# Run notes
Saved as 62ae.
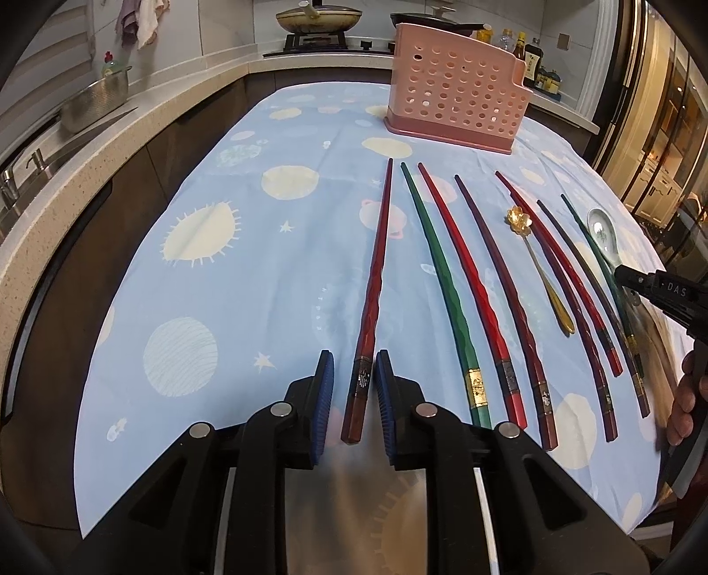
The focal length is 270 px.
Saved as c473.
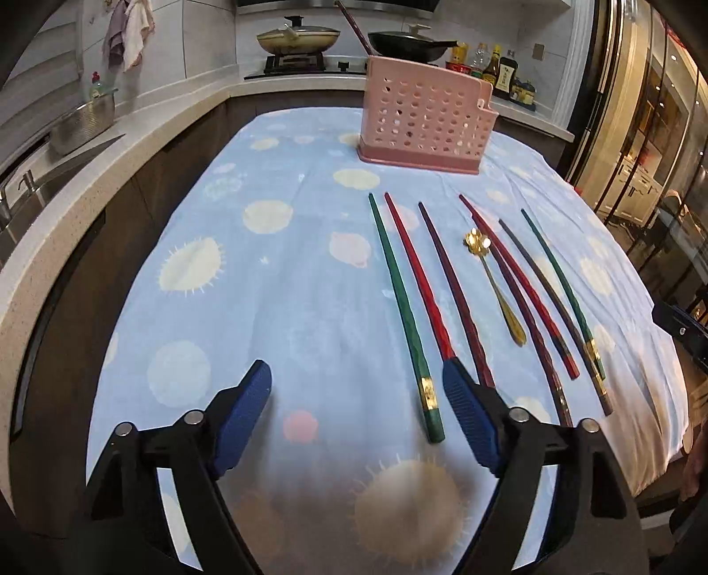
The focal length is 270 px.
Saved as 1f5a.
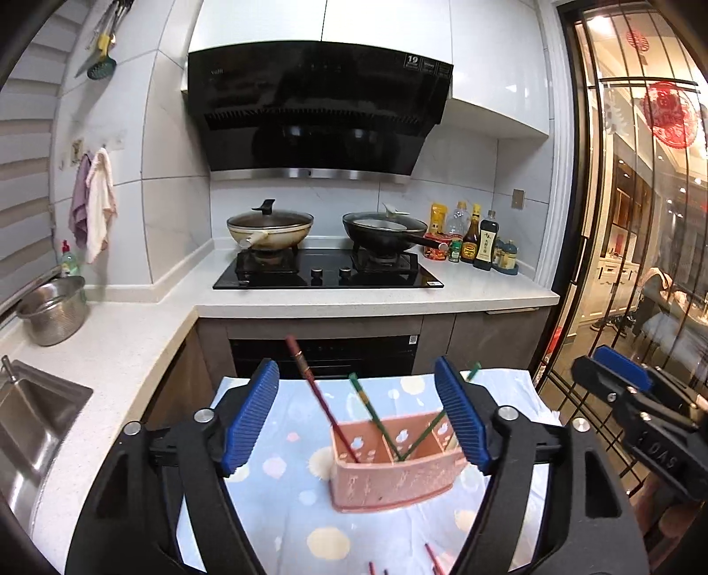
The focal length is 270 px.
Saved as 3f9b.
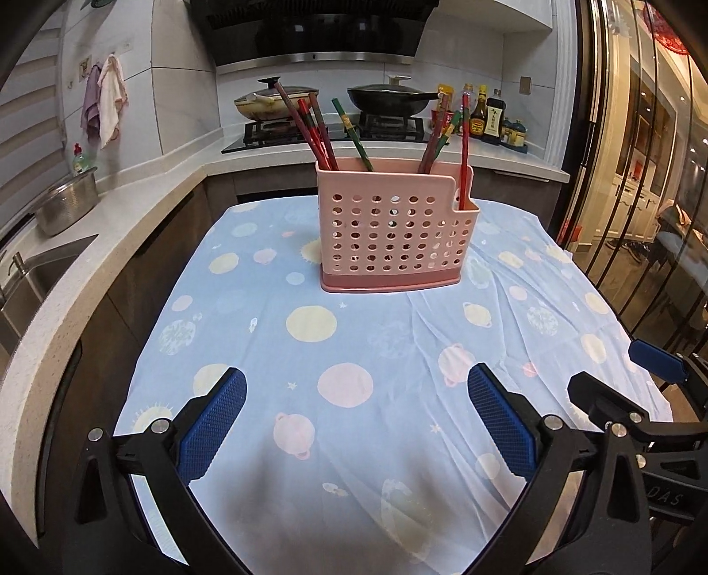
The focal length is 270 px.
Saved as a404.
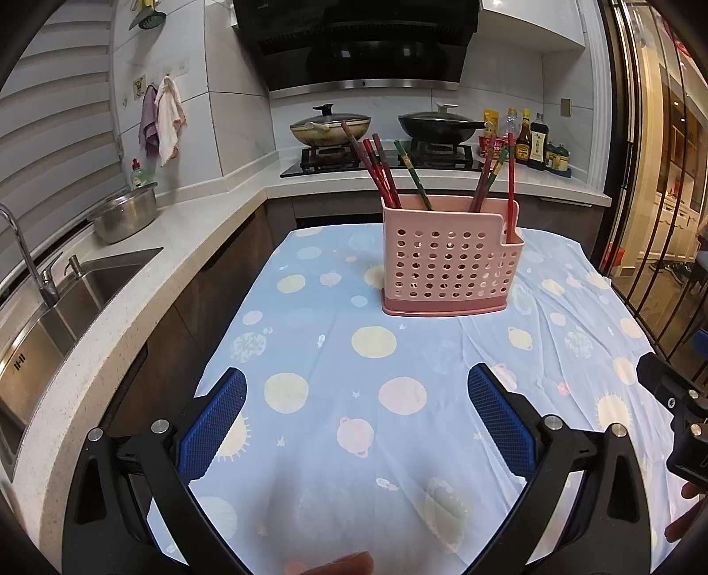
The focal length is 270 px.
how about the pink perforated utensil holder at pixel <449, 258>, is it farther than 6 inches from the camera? Yes.
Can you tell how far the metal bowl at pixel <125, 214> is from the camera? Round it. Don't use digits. Twenty-two inches.
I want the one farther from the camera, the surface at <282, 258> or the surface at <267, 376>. The surface at <282, 258>.
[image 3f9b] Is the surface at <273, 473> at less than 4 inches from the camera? No.
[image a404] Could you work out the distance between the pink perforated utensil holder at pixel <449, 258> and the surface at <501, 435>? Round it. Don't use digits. Ten inches.
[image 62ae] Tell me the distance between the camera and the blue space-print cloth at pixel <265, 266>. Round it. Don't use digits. Six inches.
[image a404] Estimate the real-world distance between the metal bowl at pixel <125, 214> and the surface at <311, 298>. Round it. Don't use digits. Twenty-six inches.
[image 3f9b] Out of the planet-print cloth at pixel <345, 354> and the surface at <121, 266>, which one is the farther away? The surface at <121, 266>.
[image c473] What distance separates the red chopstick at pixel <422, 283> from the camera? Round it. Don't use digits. Eight inches.
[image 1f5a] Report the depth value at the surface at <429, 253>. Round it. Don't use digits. Forty-seven inches.
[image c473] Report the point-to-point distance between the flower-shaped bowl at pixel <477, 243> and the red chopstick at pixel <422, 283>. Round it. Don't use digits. Three inches.
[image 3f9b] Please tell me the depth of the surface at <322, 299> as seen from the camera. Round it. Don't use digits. Twelve inches.
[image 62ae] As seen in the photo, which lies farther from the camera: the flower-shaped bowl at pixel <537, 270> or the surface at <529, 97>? The surface at <529, 97>.
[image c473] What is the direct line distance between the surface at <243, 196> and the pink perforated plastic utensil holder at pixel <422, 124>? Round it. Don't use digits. Nine inches.
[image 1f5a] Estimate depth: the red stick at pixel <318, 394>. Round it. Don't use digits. Ten inches.
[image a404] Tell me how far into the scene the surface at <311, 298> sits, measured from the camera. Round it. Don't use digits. Sixteen inches.
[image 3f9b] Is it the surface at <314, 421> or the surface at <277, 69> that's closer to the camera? The surface at <314, 421>.
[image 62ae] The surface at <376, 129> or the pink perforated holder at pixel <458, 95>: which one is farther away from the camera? The surface at <376, 129>.
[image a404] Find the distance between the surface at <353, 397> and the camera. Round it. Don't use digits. Ten inches.
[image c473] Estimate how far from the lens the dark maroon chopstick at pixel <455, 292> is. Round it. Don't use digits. Eight inches.
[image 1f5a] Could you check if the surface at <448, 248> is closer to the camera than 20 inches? No.
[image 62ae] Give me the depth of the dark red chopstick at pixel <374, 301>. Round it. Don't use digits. Six inches.
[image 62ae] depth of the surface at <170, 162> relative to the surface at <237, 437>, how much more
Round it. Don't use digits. Eleven inches.
